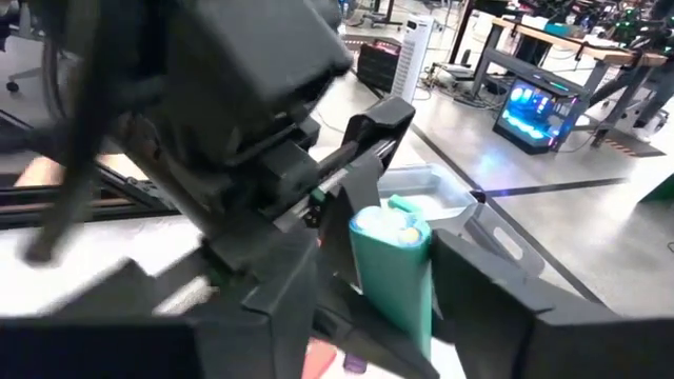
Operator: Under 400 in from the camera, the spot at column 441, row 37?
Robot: yes
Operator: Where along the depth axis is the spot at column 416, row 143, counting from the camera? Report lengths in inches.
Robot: 110.1
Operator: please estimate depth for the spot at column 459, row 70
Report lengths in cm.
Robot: 418.0
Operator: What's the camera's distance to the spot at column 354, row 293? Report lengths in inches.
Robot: 5.3
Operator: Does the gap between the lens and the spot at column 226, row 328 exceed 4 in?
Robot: no
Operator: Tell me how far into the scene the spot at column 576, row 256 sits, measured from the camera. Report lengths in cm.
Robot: 191.7
